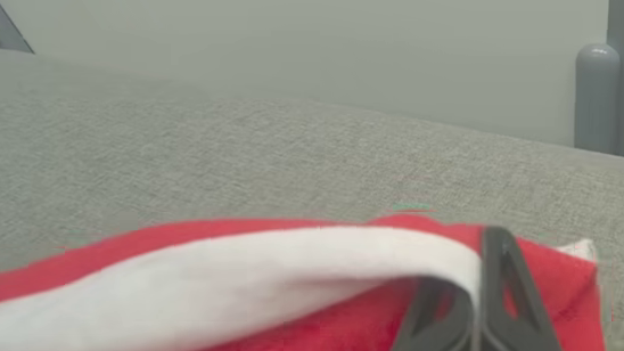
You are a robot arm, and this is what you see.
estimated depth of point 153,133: 26.9 cm
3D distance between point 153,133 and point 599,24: 36.3 cm
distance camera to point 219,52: 79.3 cm
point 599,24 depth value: 43.6 cm
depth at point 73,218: 22.6 cm
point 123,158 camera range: 25.5 cm
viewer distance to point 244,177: 22.3 cm
